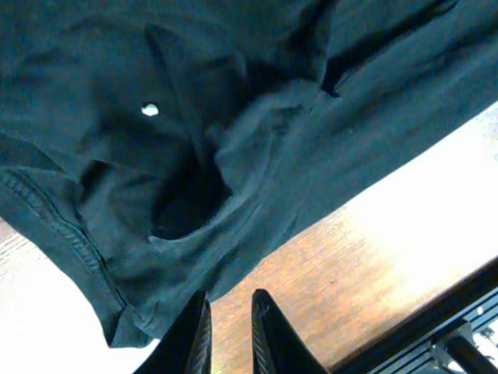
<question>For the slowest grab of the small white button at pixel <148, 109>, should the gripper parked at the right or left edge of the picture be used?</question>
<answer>Right.</answer>
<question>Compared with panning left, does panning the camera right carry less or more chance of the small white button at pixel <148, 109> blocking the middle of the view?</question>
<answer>Less.</answer>
